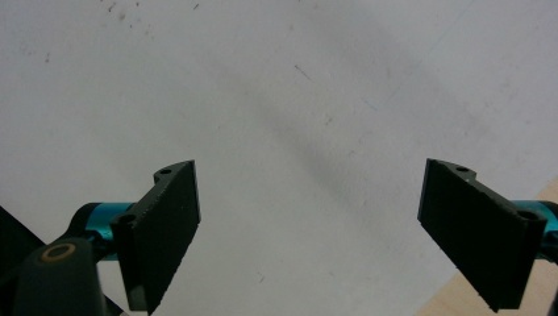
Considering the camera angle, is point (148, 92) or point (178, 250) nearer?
point (178, 250)

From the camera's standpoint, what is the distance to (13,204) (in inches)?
9.01

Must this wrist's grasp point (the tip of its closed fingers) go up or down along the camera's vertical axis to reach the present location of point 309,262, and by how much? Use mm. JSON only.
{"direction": "down", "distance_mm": 70}

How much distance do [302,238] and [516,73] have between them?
0.606 feet

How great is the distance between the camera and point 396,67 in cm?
19.4

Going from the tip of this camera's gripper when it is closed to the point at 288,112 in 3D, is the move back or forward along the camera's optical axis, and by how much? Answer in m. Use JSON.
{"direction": "forward", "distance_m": 0.091}

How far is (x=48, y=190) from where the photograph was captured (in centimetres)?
22.5

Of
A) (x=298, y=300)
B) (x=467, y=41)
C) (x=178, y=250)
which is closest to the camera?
(x=178, y=250)

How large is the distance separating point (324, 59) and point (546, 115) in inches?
6.03

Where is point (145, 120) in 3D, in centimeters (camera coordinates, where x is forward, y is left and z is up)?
(21.1, 9.8, 2.8)

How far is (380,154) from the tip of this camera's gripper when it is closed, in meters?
0.110

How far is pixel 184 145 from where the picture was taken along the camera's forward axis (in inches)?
8.32

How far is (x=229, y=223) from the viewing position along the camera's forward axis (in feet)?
0.709

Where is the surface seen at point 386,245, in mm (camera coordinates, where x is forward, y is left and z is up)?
(209, -79, -64)

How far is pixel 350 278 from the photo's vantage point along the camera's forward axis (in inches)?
8.40

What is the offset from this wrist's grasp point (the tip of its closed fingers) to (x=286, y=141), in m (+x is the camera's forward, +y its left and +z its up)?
(0.093, 0.003, 0.021)

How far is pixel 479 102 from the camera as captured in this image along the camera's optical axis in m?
0.193

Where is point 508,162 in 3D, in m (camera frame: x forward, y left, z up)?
(0.195, -0.159, -0.003)

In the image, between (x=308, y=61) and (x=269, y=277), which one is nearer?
(x=308, y=61)

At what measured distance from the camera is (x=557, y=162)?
193 mm

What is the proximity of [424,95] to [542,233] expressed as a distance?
151 mm

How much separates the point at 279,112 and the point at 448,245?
13.9 centimetres

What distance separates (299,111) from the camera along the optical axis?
0.203 m

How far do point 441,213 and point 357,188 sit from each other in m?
0.112

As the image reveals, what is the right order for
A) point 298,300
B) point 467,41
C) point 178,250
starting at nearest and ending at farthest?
1. point 178,250
2. point 467,41
3. point 298,300

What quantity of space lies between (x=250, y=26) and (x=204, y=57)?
39 mm
